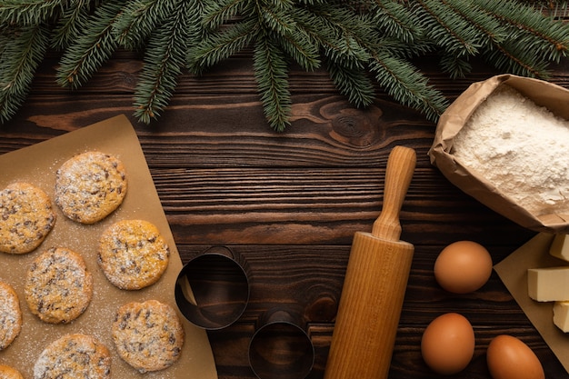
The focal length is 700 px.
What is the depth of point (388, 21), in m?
0.633
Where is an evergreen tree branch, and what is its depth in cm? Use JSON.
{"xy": [273, 83], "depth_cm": 64.8}
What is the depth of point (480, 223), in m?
0.664
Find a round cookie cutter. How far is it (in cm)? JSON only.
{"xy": [214, 288], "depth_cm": 66.2}
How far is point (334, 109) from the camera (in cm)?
66.9
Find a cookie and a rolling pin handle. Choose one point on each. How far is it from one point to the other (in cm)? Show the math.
Cookie: pixel (58, 285), depth ≈ 66.1 cm
Rolling pin handle: pixel (394, 193), depth ≈ 63.5 cm
Offset in the image plane ≈ 32.4 cm
Depth offset = 66.1 - 63.5 = 2.6 cm
Distance = √(offset in the image plane² + depth offset²) = √(32.4² + 2.6²) = 32.5 cm
